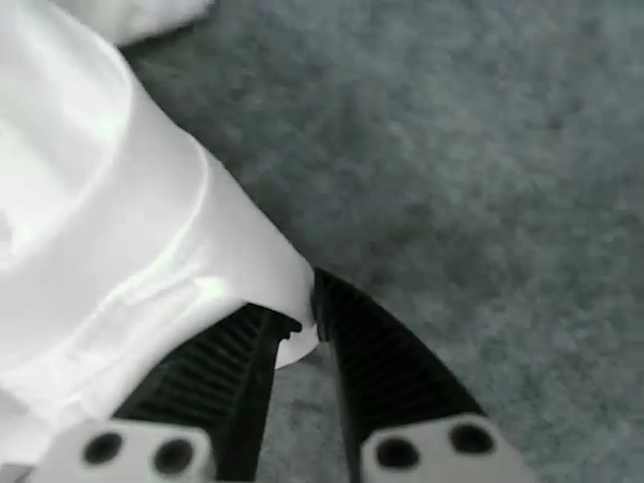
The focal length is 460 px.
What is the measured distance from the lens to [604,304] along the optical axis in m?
0.15

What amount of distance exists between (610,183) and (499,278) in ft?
0.14

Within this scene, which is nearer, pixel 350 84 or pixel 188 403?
pixel 188 403

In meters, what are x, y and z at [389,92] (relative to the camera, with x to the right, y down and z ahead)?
(0.021, -0.040, 0.129)

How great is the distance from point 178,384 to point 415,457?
46 millimetres

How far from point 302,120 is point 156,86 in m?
0.04

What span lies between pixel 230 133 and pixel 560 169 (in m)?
0.10

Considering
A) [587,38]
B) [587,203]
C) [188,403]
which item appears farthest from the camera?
[587,203]

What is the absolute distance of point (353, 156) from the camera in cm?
13.8

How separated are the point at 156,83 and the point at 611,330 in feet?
0.56

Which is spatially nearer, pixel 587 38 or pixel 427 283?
pixel 587 38

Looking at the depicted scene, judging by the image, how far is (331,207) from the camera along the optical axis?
147mm

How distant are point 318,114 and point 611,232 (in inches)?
3.84

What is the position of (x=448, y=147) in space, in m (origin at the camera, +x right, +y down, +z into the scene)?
(0.039, -0.026, 0.135)

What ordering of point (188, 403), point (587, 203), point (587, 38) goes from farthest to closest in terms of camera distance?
point (587, 203), point (587, 38), point (188, 403)

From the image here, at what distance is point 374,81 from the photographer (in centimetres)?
12.8

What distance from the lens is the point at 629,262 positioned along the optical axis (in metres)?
0.15

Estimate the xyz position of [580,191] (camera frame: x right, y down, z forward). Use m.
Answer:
(0.079, -0.013, 0.137)

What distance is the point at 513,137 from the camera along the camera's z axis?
5.17 inches

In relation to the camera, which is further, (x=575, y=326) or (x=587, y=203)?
(x=575, y=326)

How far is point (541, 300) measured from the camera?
15.6 cm

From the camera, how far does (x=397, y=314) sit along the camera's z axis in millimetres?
164

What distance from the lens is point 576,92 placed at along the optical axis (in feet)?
0.41
